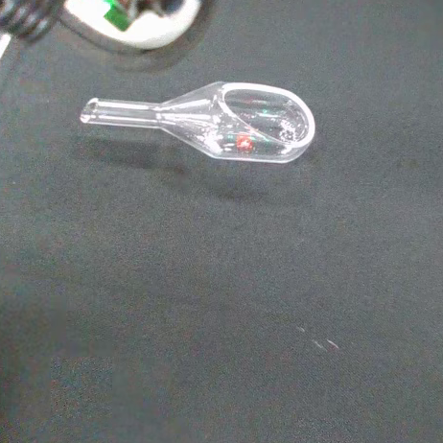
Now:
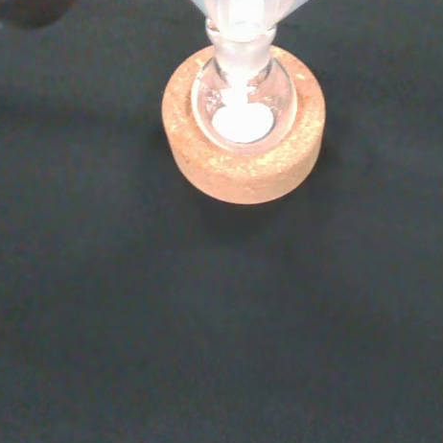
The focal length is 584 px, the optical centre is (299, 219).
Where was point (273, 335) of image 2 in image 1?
out of view
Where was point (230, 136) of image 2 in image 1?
out of view
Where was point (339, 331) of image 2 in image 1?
out of view
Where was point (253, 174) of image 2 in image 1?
out of view
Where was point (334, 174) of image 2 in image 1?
out of view
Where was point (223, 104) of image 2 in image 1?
out of view
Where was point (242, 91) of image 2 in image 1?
out of view
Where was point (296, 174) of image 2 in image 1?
out of view
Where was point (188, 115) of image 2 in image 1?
out of view
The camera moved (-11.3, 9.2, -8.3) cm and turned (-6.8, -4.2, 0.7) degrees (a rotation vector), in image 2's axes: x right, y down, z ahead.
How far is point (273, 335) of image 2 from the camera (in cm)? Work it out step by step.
Same point in image 1: out of view, so can't triangulate
Estimated depth ≈ 27.6 cm
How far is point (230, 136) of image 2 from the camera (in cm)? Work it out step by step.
Same point in image 1: out of view, so can't triangulate
Estimated depth ≈ 27.8 cm
